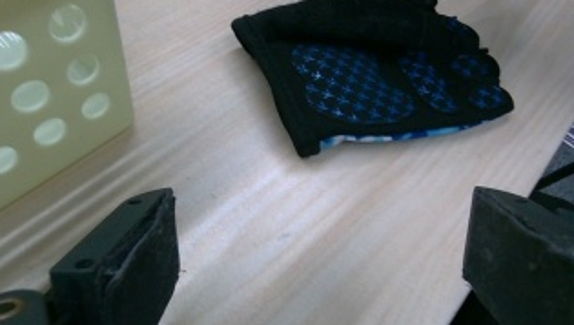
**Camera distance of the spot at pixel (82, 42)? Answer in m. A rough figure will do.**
0.10 m.

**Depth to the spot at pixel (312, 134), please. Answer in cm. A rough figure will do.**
14 cm.

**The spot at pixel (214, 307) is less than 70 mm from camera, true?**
No.

